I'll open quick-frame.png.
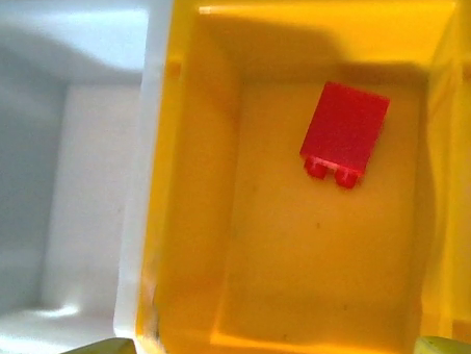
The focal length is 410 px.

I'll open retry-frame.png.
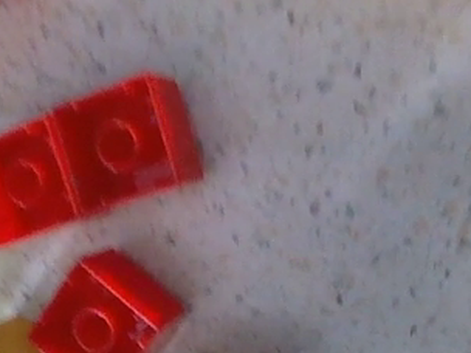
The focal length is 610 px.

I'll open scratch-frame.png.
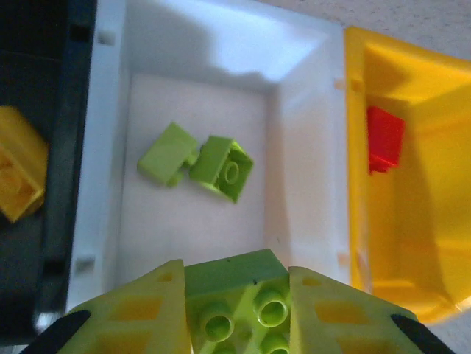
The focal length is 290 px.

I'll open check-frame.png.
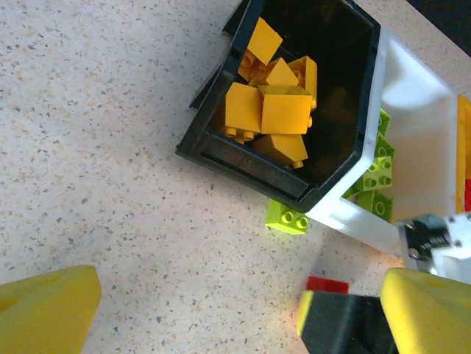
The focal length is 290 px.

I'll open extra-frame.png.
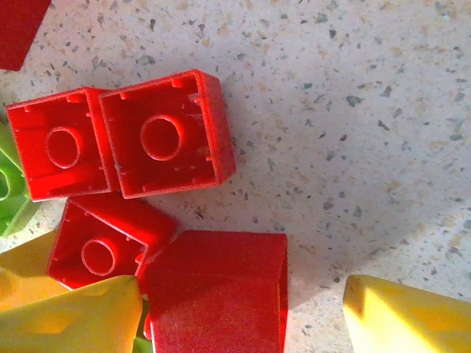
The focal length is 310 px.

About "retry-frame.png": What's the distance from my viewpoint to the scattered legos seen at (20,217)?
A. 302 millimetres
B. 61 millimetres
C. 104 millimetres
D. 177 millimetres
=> D
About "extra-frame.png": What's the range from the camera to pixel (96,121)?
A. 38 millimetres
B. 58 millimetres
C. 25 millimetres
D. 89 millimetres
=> D
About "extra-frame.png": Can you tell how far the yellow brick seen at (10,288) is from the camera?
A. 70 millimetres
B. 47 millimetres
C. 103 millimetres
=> C
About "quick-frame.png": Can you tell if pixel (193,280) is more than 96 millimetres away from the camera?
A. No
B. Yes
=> B
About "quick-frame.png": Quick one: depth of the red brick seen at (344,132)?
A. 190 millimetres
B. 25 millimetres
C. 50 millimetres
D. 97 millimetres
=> A
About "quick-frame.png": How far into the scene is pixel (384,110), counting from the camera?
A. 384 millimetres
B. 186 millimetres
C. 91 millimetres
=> B
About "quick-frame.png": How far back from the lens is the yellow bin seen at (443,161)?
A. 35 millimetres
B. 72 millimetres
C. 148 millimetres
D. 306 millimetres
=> C
